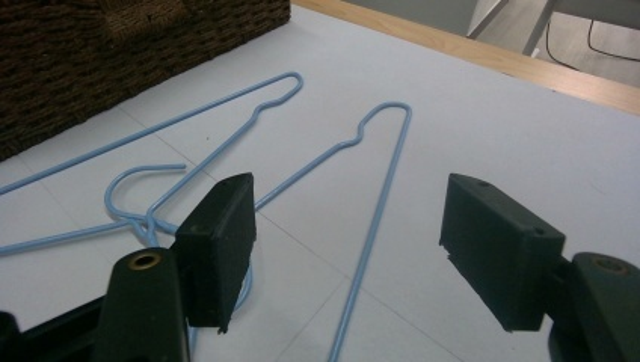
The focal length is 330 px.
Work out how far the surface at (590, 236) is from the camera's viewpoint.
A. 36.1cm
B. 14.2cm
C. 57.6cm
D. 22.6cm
D. 22.6cm
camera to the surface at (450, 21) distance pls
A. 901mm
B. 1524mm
B. 1524mm
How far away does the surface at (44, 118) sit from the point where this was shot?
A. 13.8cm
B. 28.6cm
B. 28.6cm
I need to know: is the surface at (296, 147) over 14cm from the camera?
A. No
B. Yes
B. Yes
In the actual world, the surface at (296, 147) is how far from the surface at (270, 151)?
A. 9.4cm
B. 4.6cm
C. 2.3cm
C. 2.3cm
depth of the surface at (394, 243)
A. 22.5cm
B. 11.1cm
A. 22.5cm
